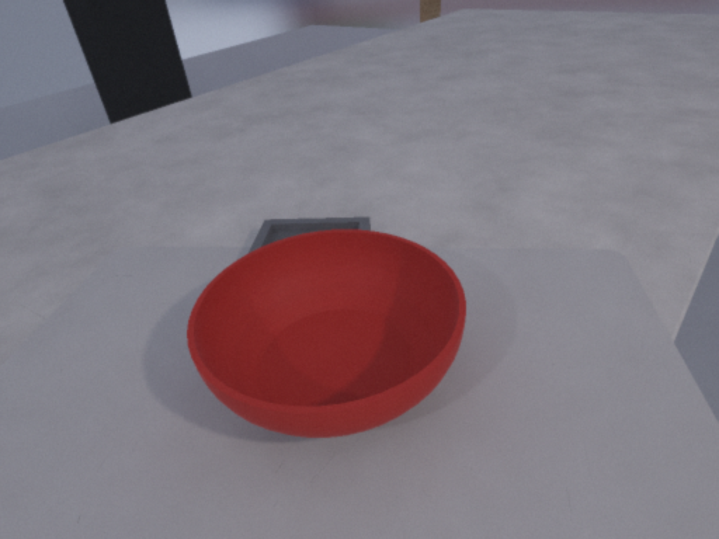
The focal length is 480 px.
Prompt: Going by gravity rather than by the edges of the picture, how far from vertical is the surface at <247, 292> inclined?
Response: 23 degrees.

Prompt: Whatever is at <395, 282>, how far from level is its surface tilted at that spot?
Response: 54 degrees.

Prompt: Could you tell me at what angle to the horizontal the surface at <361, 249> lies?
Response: 79 degrees.

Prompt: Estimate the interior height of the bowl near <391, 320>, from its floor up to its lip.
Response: 46 mm.

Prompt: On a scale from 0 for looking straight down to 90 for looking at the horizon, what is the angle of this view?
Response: 54 degrees.

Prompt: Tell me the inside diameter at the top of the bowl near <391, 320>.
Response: 144 mm.

